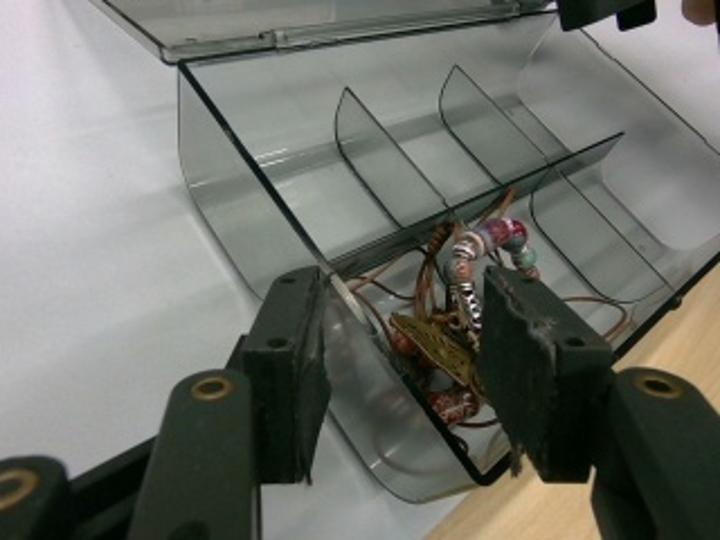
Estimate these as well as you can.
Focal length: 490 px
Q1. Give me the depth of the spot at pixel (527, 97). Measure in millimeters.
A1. 246 mm

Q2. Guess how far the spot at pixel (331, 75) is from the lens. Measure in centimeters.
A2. 16.3 cm

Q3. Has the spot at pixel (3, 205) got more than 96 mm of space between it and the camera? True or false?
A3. true

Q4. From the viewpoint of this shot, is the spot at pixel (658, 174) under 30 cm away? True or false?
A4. true

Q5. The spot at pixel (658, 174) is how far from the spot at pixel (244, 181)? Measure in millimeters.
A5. 187 mm

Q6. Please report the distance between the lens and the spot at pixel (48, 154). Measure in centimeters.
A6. 15.1 cm

